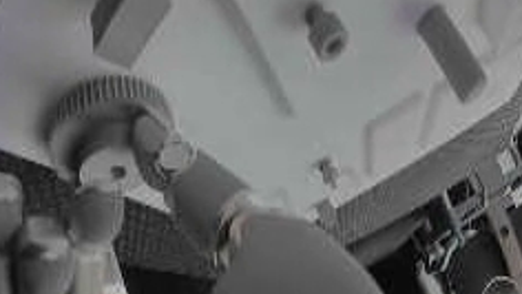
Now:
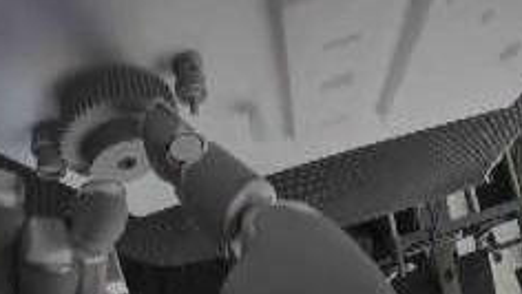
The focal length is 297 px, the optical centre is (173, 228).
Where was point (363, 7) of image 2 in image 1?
[407, 114]
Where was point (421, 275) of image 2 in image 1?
[482, 236]
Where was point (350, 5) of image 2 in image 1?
[401, 116]
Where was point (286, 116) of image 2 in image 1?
[366, 164]
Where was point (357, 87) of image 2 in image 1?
[405, 140]
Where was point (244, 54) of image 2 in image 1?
[350, 146]
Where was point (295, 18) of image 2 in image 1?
[376, 130]
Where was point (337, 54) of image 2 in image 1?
[395, 134]
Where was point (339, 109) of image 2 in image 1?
[396, 153]
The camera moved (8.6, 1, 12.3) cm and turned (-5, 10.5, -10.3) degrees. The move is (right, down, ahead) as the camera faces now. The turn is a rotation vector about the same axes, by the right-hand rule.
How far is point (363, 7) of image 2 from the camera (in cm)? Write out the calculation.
Same point in image 1: (407, 114)
Lens distortion: too large to triangulate
Depth by eye ≈ 9.1 cm
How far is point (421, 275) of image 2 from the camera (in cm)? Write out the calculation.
Same point in image 1: (482, 236)
Lens distortion: too large to triangulate
Depth by eye ≈ 89.4 cm
